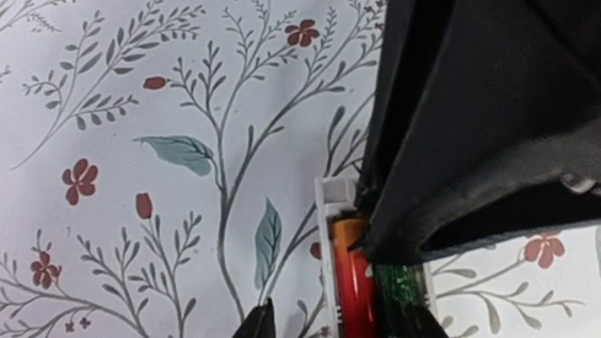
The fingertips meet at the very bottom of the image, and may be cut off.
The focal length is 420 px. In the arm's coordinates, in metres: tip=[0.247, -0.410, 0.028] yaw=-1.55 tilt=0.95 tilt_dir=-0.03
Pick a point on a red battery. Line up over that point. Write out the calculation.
Red battery: pixel (358, 298)
Going straight down, the gripper lands at: (339, 323)
Offset right in the picture: about 0.004 m
Offset up in the picture: about 0.007 m
Picture right, in the arm's axes = (cos(yaw), sin(yaw)) = (cos(-1.55), sin(-1.55)) = (0.021, -1.000)
Picture up, in the arm's axes = (-sin(yaw), cos(yaw)) = (1.000, 0.021)
Move = offset right * picture right + offset up * picture up = 0.004 * (0.021, -1.000) + 0.007 * (1.000, 0.021) = (0.007, -0.004) m
Target = tip + move = (0.247, -0.410) + (0.007, -0.004) = (0.254, -0.414) m
Length of the move = sqrt(0.007^2 + (-0.004)^2) = 0.008 m
Already lined up (within 0.02 m)? 0.008 < 0.02, so yes
